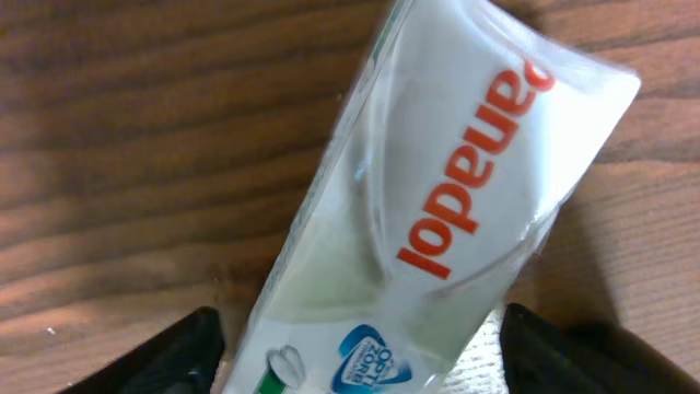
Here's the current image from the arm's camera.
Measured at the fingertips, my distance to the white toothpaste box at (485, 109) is 2.5 in.
